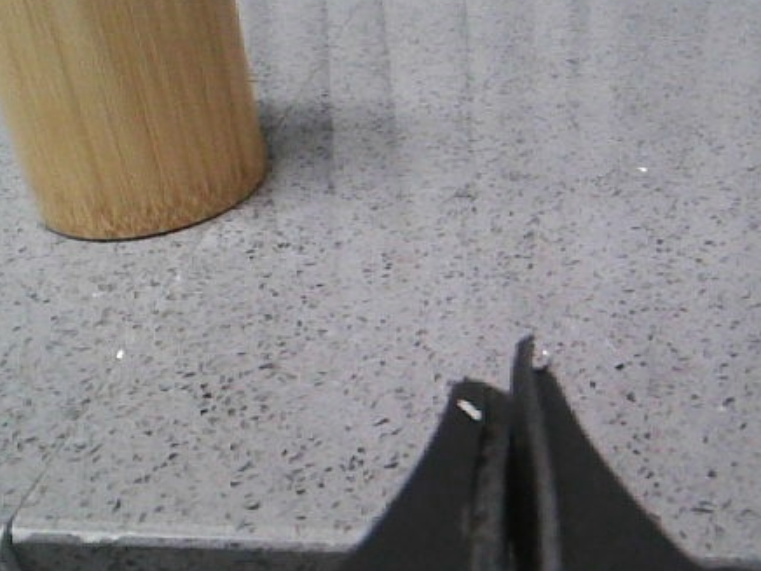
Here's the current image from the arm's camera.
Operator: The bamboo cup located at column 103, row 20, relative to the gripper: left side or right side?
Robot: My answer: left.
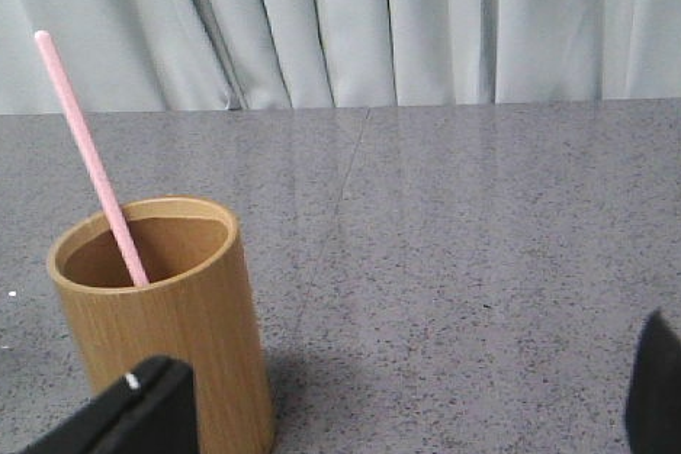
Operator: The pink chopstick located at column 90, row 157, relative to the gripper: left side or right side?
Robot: My answer: left.
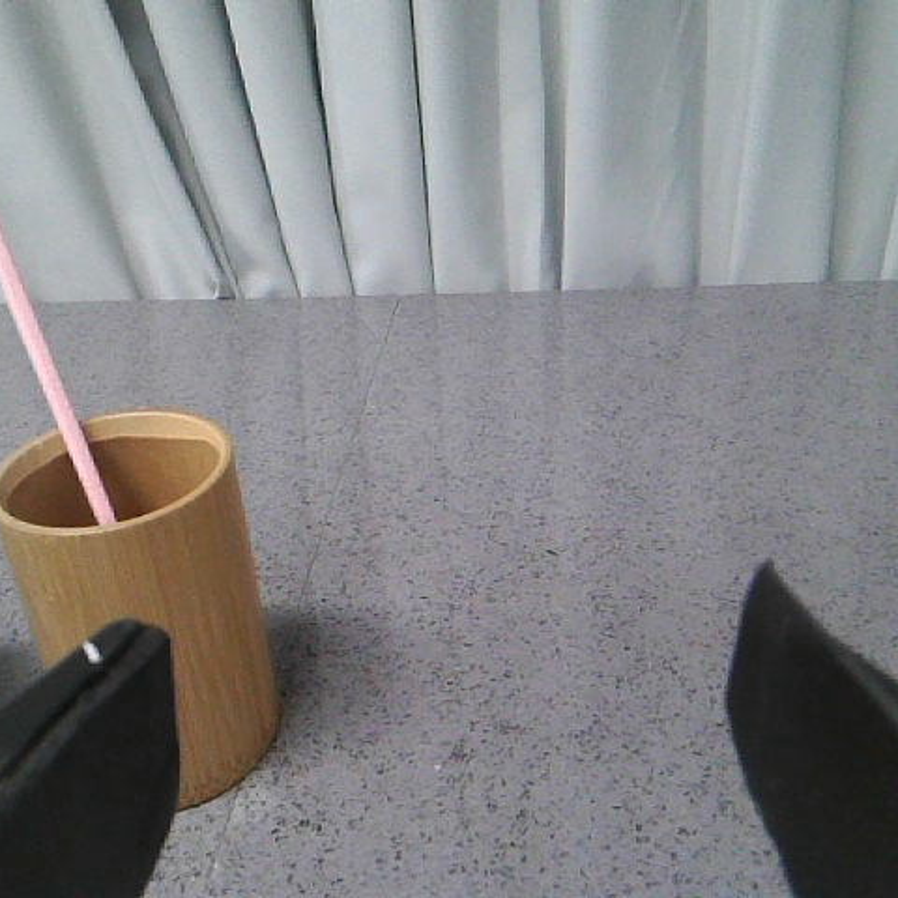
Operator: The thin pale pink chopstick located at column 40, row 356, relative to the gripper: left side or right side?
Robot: My answer: left.
